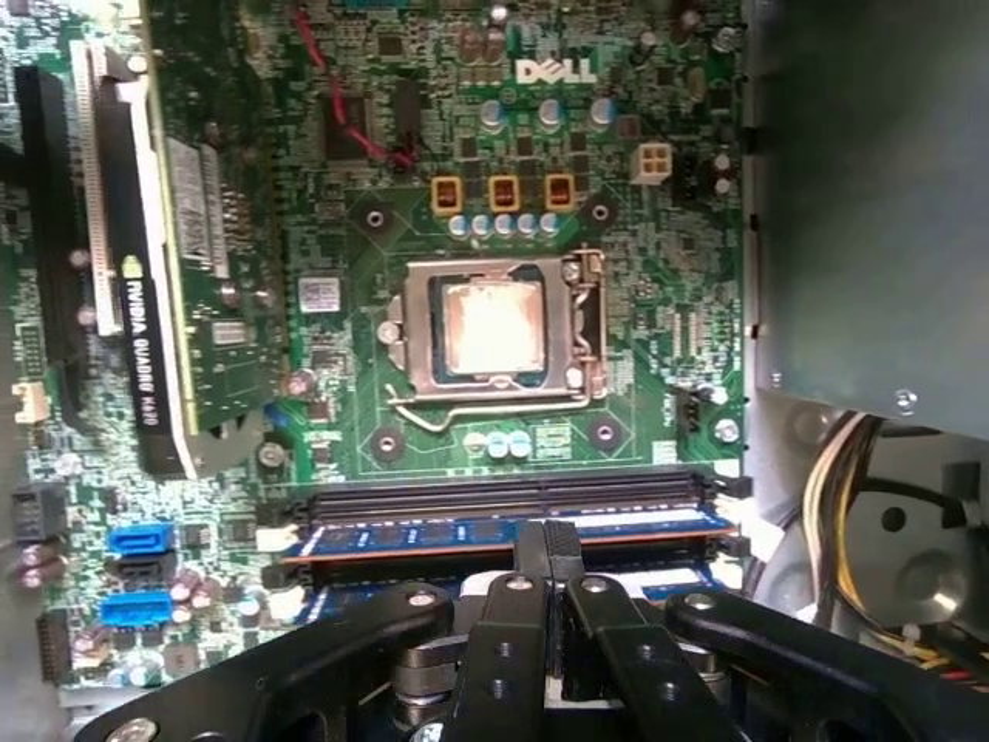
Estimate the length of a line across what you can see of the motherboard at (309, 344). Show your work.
Actual span ≈ 24.4 cm
Edges: (14, 344), (740, 344)
Span in the image = 740 − 14 = 726 px
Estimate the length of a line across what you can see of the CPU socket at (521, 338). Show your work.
Actual span ≈ 7.2 cm
Edges: (389, 348), (603, 332)
Span in the image = √((603 − 389)² + (348 − 332)²) = 215 px
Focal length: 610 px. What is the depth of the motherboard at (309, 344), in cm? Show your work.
Depth = focal length × actual span ÷ span in the image = 610 × 24.4 ÷ 726 = 20.5 cm
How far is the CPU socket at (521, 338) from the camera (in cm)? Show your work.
Depth = focal length × actual span ÷ span in the image = 610 × 7.2 ÷ 215 = 20.4 cm
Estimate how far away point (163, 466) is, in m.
0.139
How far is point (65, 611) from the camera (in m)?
0.206
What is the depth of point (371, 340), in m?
0.205
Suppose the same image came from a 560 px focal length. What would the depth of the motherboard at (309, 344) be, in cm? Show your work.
Depth = focal length × actual span ÷ span in the image = 560 × 24.4 ÷ 726 = 18.8 cm
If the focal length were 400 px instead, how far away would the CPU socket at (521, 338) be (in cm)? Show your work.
Depth = focal length × actual span ÷ span in the image = 400 × 7.2 ÷ 215 = 13.4 cm
